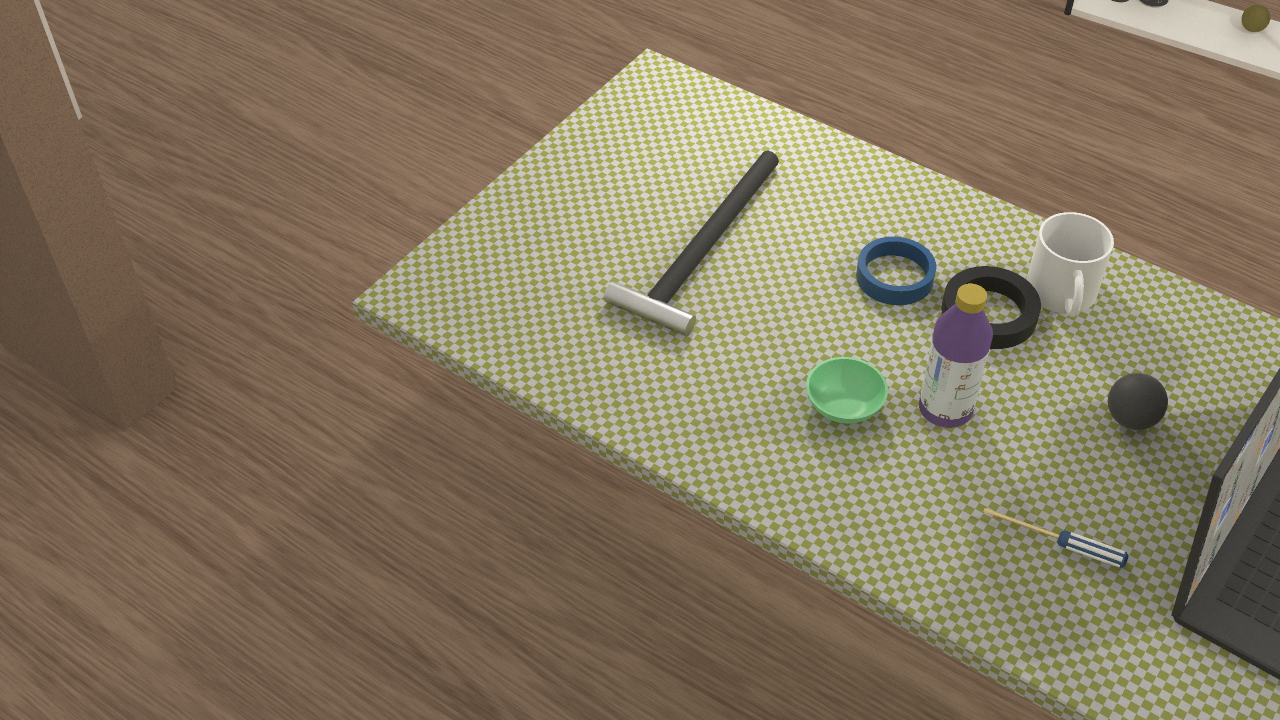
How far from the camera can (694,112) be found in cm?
198.4

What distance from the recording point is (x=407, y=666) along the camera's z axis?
213.6cm

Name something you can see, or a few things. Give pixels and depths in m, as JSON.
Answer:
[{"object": "ball", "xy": [1137, 401], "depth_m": 1.572}, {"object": "bowl", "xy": [846, 389], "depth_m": 1.652}]

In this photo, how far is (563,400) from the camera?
164.9 cm

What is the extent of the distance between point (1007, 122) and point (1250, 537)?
158.3 cm

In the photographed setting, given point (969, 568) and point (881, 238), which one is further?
point (881, 238)

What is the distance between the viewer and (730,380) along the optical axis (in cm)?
166.7

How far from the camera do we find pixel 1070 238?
1751 mm

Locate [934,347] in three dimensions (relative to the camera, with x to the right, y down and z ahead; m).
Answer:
(0.311, -0.013, 1.554)

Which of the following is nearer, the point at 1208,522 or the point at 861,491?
the point at 1208,522

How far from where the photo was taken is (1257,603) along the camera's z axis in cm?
145.3

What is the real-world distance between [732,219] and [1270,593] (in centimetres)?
74.7

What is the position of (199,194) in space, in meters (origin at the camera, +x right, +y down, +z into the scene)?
(-0.844, -0.317, 2.817)

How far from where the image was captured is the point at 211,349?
100.43 inches

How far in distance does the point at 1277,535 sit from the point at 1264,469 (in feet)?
0.236

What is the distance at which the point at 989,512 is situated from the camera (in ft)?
5.021

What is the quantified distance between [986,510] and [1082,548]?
0.102 m
